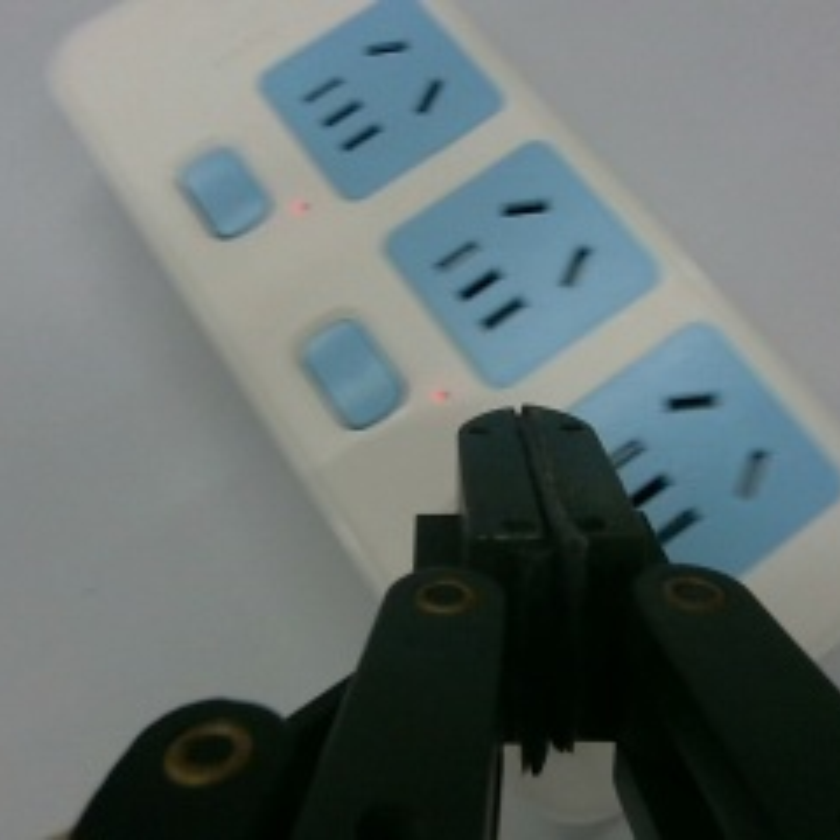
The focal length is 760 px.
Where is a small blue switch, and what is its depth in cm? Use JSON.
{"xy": [358, 379], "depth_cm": 12.1}
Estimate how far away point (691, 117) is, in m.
0.17
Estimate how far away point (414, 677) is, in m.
0.06
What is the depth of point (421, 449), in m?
0.12
